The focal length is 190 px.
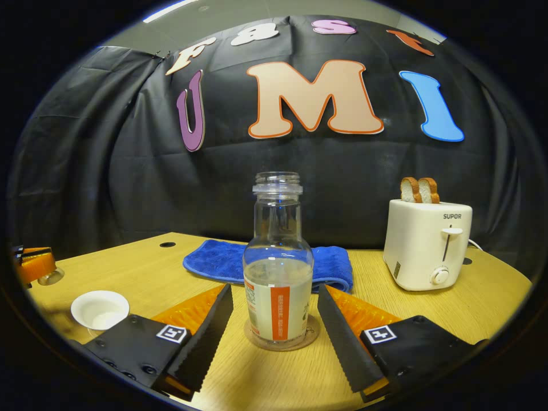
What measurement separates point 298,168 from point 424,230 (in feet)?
1.130

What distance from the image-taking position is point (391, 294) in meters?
0.221

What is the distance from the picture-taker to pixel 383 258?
0.372 metres

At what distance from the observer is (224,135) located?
1.711 feet

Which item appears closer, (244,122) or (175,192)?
(244,122)

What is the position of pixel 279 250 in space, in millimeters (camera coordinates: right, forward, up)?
(4, 134, -38)

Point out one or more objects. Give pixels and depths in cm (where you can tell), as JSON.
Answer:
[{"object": "folded blue towel", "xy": [216, 260], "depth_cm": 36.2}, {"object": "light wooden desk", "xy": [153, 273], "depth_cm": 31.8}, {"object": "round coaster", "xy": [282, 342], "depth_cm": 13.6}, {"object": "water bottle", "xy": [278, 268]}, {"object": "white toaster", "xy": [427, 246], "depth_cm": 19.0}]

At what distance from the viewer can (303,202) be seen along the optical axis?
1.562 feet

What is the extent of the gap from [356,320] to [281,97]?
0.563 metres

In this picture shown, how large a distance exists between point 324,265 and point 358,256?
16.8 centimetres

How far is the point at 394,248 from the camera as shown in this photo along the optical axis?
0.295m

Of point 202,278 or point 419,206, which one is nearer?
point 419,206

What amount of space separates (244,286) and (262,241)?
0.211 metres

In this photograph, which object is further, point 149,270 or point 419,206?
point 149,270

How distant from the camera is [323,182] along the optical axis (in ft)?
1.466

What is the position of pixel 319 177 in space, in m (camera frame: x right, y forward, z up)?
(0.115, 0.449, 0.081)

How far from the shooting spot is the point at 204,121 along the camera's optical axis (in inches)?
20.11

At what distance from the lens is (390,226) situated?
13.61 inches
